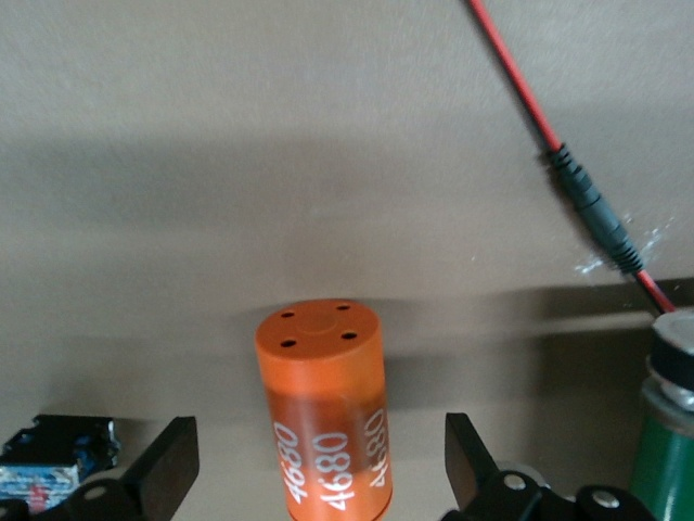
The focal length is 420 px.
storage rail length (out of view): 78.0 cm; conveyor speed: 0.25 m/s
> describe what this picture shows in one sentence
A black two-finger gripper is positioned around an upright orange cylinder marked 4680 on a grey surface, with a red cable and a green cylindrical object off to the right and a small dark object at the lower left.
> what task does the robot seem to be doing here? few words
Lining up to grasp a battery cell
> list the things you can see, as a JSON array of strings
["orange cylinder marked 4680", "black gripper fingers", "red cable with a dark sleeve", "green cylindrical object with a metallic top", "small black and blue object", "grey surface"]
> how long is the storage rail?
78.0 cm
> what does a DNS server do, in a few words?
Translates domain names into IP addresses
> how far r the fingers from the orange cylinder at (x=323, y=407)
Estimated at 1.3in.
